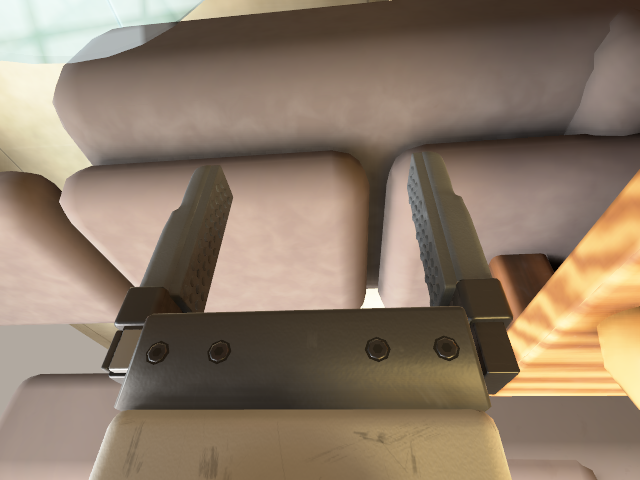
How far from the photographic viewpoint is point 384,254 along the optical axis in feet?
2.38

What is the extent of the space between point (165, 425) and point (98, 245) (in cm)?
71.3

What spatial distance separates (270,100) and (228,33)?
0.16m

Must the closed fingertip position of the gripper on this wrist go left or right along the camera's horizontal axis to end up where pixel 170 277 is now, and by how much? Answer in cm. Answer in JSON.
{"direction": "left", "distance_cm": 4.0}

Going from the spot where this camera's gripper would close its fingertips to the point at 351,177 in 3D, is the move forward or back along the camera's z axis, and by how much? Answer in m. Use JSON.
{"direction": "forward", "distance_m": 0.418}

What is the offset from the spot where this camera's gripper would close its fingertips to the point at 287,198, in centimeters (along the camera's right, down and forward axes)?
(-5.1, -4.3, 42.1)

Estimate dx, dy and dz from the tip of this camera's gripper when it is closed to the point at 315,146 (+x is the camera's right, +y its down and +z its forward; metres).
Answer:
(-0.007, -0.142, 0.474)

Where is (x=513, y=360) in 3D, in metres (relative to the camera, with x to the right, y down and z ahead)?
(0.041, 0.026, 0.072)

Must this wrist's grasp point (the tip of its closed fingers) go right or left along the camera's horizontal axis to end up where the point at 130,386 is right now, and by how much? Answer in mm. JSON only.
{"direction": "left", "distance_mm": 35}

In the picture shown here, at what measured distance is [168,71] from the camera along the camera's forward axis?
1.805ft

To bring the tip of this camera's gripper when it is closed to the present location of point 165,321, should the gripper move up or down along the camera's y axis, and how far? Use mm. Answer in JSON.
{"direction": "down", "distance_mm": 42}

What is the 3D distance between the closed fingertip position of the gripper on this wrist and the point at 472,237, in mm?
61

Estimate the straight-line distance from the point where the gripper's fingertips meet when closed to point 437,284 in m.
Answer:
0.06

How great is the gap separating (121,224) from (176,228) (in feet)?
1.89

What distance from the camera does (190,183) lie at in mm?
118

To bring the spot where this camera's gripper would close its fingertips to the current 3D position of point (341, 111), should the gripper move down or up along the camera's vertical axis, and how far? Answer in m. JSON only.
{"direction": "up", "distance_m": 0.186}

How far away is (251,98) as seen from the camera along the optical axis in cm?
54.7

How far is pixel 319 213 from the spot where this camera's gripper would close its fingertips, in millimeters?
436

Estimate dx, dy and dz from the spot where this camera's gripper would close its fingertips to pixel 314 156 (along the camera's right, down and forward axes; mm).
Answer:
(-8, -115, 437)

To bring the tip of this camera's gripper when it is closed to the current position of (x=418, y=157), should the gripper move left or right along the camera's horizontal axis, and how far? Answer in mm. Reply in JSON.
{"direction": "right", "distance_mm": 35}
